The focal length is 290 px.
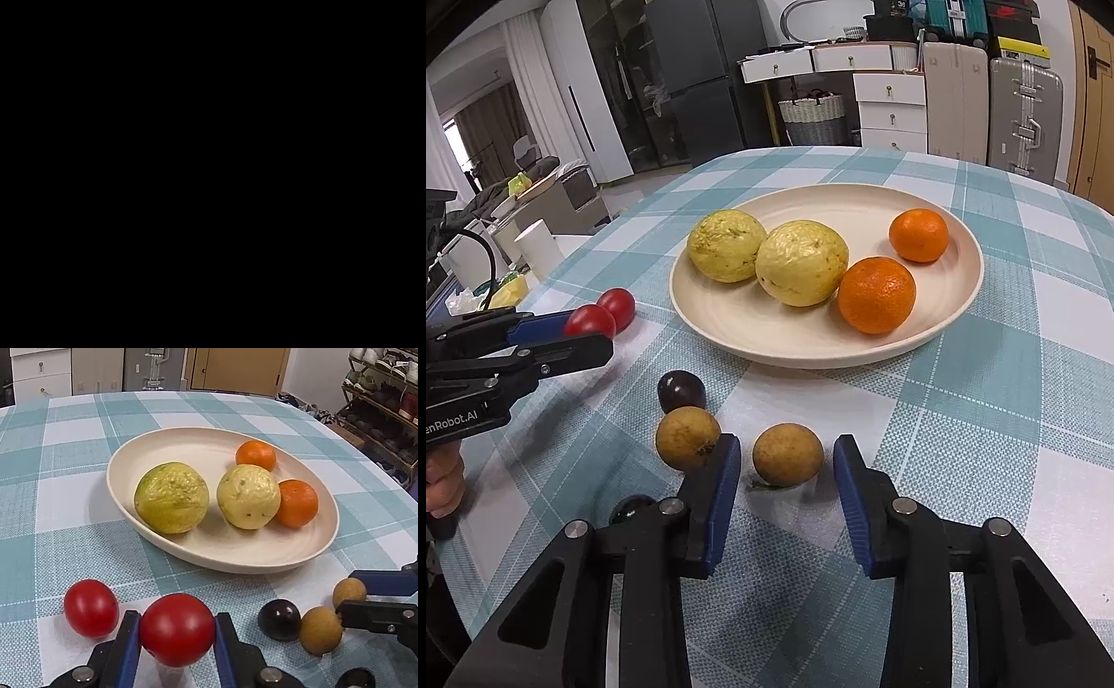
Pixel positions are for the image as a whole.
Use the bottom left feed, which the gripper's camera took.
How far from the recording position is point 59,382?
1.521 metres

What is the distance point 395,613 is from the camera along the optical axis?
12.3 centimetres

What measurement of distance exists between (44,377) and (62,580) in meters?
1.841

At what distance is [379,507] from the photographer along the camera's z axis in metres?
0.369

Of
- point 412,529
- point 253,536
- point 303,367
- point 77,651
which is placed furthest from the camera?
point 303,367

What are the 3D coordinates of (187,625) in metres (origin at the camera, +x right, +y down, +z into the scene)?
(-0.008, 0.039, 0.099)

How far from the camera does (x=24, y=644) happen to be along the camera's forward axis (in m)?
0.144

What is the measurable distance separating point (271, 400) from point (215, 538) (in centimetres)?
54.3

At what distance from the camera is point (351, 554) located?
268 mm

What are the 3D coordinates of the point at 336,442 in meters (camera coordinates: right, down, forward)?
(0.261, -0.156, 0.533)

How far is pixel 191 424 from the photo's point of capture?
1.429 feet

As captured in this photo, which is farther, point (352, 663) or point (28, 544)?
point (28, 544)

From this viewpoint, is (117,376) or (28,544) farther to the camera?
(117,376)

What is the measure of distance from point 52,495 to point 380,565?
35.5cm

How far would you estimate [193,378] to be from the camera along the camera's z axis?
2.382 m

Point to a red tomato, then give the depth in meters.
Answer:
(177,629), 0.097 meters

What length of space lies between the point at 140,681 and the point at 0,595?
12.3 cm

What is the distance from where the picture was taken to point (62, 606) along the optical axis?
0.571ft
